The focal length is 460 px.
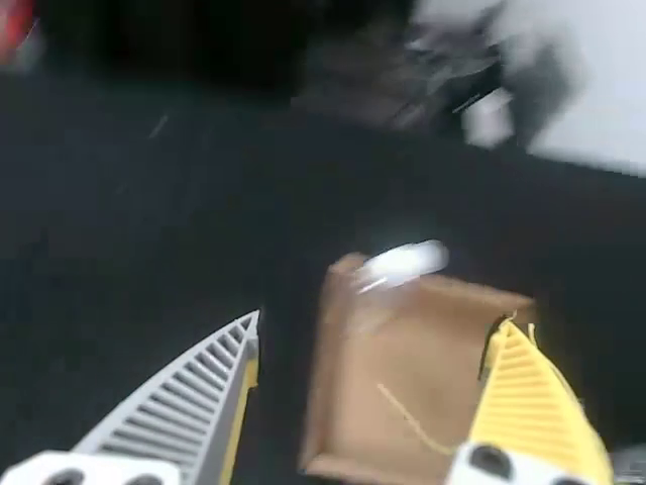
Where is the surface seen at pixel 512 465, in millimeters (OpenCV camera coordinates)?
(31, 36, 72)

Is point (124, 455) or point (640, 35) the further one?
point (640, 35)

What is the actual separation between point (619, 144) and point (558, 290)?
71.3cm

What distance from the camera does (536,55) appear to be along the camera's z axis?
129.1 cm

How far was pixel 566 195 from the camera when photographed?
1.555 ft

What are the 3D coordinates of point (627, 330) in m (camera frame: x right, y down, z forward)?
(0.287, 0.086, 0.417)

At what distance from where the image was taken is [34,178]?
0.398 metres

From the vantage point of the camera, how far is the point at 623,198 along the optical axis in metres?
0.483

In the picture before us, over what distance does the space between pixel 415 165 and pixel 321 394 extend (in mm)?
245

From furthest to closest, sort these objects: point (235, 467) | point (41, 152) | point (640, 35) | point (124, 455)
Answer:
1. point (640, 35)
2. point (41, 152)
3. point (235, 467)
4. point (124, 455)

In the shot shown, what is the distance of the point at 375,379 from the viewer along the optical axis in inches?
14.24

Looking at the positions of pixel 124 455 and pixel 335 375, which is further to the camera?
pixel 335 375

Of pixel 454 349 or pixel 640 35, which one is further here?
pixel 640 35

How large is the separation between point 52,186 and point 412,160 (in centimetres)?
33.3

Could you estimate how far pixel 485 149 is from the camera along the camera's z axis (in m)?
0.485

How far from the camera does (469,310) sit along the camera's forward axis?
1.312 feet

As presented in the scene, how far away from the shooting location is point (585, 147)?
3.416 ft

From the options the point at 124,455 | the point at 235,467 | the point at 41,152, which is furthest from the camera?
the point at 41,152

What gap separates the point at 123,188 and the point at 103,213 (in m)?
0.029

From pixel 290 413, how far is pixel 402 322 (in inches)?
4.64

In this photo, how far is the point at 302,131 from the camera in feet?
1.510

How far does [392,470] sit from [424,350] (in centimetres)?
9.4

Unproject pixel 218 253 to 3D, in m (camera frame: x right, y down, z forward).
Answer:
(-0.077, 0.014, 0.384)
